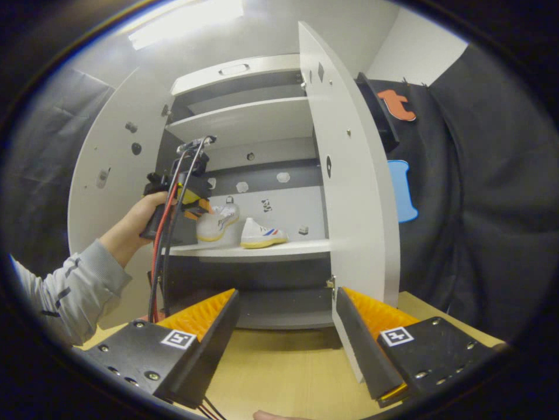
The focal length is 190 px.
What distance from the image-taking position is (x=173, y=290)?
476mm

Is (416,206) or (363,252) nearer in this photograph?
(363,252)

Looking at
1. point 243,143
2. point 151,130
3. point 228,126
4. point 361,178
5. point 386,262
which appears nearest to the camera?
point 386,262

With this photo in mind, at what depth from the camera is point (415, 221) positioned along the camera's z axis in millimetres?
669

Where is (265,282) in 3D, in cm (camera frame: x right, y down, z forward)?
(-5.5, 30.0, 64.2)

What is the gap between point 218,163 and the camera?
2.427 ft

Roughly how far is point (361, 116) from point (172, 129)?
0.64 metres

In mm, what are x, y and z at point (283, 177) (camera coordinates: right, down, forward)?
(16, -137, 690)

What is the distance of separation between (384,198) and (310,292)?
1.907ft

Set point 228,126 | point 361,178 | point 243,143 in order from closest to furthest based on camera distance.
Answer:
point 361,178
point 228,126
point 243,143

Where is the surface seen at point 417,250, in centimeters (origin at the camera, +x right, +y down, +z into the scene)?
(61.9, 20.4, 65.8)

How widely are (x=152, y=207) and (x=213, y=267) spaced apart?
1.495 feet

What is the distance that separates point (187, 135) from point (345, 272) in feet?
2.29

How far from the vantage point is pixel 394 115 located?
72.2cm

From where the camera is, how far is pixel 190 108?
602mm

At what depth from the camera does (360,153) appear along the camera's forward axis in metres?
0.15

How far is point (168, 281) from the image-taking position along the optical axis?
0.46 meters

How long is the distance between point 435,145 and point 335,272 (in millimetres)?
913

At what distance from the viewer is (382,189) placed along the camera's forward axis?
0.408 ft

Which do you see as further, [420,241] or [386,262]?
[420,241]

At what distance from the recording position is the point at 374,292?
133 millimetres

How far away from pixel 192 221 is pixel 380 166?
71.7cm
